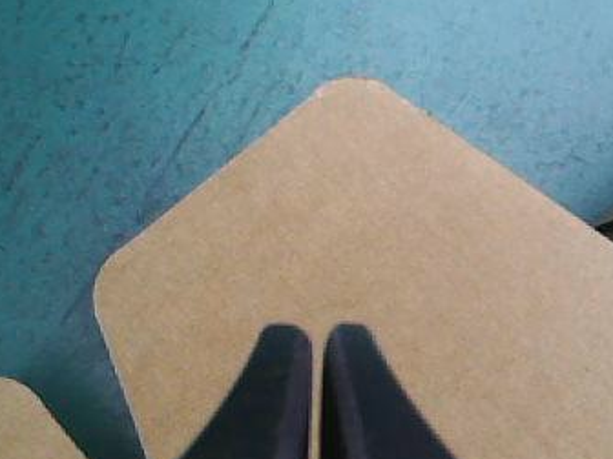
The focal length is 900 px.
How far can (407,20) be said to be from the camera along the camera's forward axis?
0.374m

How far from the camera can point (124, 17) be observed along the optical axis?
372 mm

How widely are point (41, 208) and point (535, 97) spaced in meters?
0.207

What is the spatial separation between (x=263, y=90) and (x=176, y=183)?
5.3 centimetres

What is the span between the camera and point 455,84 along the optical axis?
1.220 ft

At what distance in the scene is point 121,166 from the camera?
0.365 metres

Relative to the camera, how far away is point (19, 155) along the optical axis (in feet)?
1.195

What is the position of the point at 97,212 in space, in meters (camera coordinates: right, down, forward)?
(-0.084, -0.007, 0.363)

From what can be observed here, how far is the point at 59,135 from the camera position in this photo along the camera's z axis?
0.366 m

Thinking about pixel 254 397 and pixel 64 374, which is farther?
pixel 64 374

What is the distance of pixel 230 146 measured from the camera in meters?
0.367

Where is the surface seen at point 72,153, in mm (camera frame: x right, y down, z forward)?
(-95, -31, 365)

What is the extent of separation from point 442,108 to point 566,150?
0.053 meters

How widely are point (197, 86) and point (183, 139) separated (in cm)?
2.3

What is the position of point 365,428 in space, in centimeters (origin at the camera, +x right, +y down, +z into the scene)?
(0.6, 2.0, 9.3)

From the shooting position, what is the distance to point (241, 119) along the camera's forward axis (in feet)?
1.210

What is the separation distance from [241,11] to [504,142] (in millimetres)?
123

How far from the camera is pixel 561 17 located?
1.232ft

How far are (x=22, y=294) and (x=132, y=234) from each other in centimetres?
4.8
